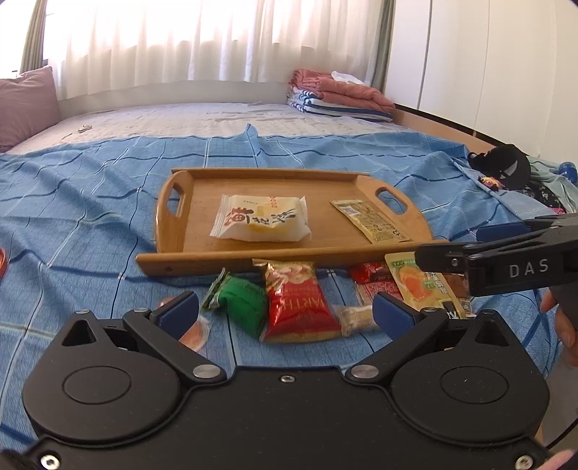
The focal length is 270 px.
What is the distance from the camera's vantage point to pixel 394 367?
0.060 meters

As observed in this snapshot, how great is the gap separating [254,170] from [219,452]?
1.479ft

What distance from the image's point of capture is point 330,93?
1.288 metres

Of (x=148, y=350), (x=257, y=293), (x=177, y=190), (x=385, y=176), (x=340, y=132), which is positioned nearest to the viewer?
(x=148, y=350)

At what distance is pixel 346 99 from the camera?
1316 millimetres

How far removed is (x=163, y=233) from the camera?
260 millimetres

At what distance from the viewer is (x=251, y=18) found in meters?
1.234

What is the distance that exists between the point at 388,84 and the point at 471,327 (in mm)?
1810

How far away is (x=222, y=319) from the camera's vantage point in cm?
21.3

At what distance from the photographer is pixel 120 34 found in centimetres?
103.5

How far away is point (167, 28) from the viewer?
1.124 meters

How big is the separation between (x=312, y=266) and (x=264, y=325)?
0.222ft

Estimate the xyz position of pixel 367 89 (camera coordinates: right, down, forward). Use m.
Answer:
(0.455, -0.779, 1.343)

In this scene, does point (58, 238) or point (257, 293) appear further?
point (58, 238)

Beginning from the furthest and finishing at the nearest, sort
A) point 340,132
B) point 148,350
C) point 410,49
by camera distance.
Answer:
1. point 410,49
2. point 340,132
3. point 148,350

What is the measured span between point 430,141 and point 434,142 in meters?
0.016

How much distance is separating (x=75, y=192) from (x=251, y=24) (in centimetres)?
148.5

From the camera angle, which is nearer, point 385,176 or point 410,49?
point 385,176

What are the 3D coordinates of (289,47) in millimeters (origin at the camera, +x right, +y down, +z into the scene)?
(9, -1143, 1448)

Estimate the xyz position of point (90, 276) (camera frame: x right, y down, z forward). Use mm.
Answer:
(-203, 51, 221)

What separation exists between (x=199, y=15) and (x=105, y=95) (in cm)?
73.6

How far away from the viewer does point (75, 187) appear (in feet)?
1.064

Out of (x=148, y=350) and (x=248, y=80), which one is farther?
(x=248, y=80)
